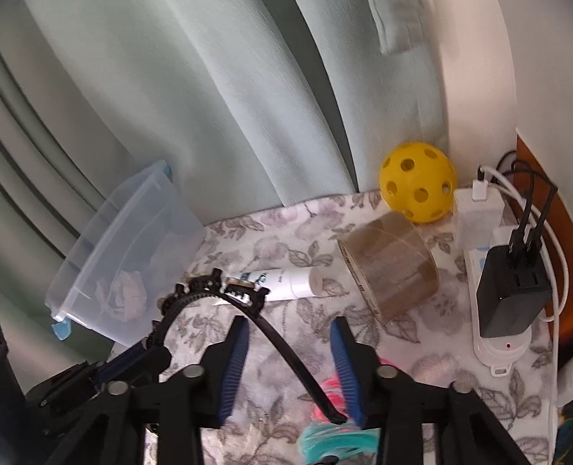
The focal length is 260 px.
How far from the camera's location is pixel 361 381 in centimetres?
7.0

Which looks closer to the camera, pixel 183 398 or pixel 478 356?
pixel 183 398

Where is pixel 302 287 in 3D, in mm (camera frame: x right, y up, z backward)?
(17, -55, -256)

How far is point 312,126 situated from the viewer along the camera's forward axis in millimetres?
259

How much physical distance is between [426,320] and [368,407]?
170 millimetres

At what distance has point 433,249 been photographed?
9.48 inches

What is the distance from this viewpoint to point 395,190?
0.812 ft

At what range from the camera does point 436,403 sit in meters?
0.056

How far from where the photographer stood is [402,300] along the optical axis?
0.172 meters

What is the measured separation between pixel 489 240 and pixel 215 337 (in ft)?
1.034

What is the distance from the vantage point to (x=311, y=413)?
182 mm

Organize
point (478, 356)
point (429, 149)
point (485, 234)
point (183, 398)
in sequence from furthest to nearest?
point (429, 149) → point (485, 234) → point (478, 356) → point (183, 398)

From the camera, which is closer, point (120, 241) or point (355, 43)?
point (355, 43)

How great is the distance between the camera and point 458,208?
6.84 inches

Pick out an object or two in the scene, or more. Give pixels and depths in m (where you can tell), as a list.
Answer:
- black charger (513, 290)
- white power strip (492, 336): 0.132 m
- yellow perforated ball (419, 183): 0.222 m

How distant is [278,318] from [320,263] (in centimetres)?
8.0

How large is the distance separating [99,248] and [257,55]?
0.289 metres

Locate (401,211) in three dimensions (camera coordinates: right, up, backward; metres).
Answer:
(0.119, 0.024, -0.250)
